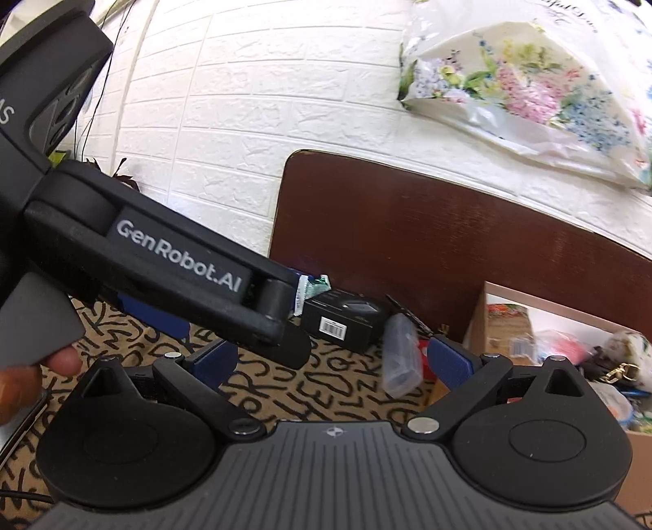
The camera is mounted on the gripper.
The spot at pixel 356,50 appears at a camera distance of 0.427 metres.
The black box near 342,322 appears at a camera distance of 0.390 metres.
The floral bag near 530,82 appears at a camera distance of 0.302 metres.
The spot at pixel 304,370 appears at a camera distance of 0.334 metres.
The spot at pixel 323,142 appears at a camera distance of 0.482 metres.
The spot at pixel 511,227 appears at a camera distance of 0.375 metres.
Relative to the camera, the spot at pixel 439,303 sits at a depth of 0.435 metres.
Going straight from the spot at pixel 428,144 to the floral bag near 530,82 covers 0.191 metres.
